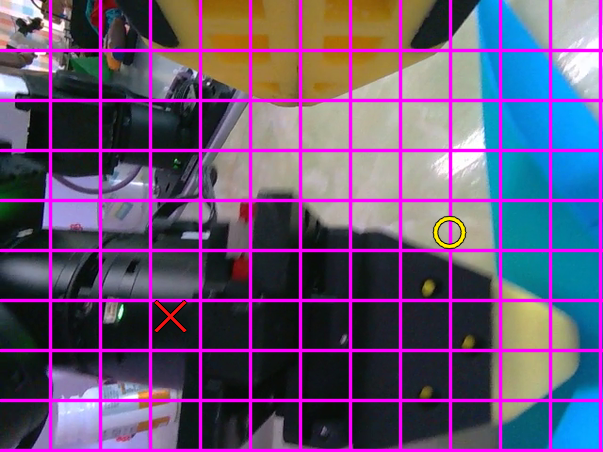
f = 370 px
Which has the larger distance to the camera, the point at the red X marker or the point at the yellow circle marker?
point at the yellow circle marker
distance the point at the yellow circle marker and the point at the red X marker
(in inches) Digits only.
4.3
